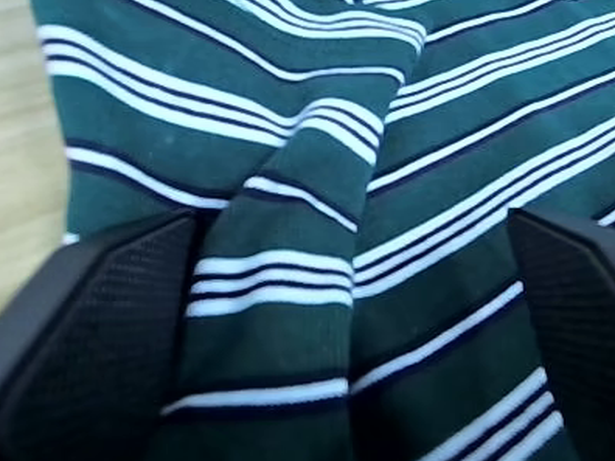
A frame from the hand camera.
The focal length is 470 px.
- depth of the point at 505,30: 0.160 m
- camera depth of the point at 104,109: 0.105 m
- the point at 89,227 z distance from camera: 0.094 m
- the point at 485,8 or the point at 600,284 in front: the point at 600,284
